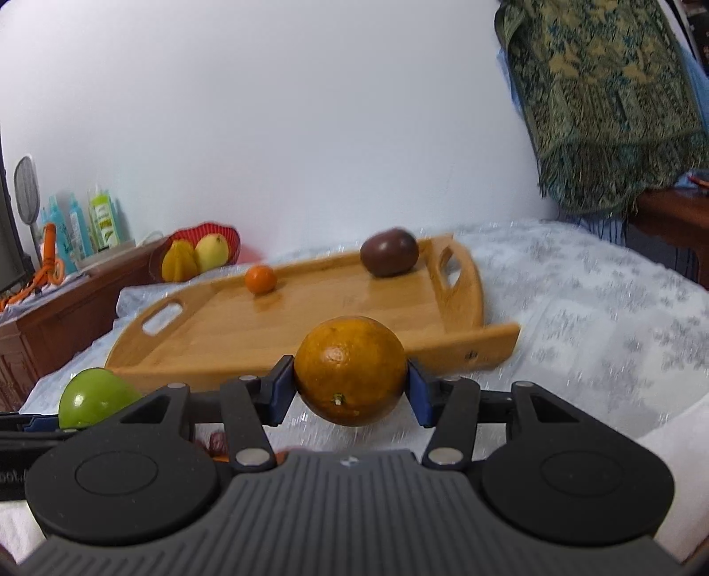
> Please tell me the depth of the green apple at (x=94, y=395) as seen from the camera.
The camera is 125 mm from the green apple at (x=94, y=395).
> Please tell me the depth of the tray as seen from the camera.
The camera is 321 mm from the tray.
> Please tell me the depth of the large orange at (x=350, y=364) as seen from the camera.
The camera is 114 mm from the large orange at (x=350, y=364).
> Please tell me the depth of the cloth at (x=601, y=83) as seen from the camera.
The camera is 466 mm from the cloth at (x=601, y=83).
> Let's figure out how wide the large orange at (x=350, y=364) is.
I'd estimate 42 mm.
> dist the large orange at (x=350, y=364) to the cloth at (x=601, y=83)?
About 807 mm, straight-line.
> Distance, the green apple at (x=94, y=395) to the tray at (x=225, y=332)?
Roughly 196 mm in a straight line.
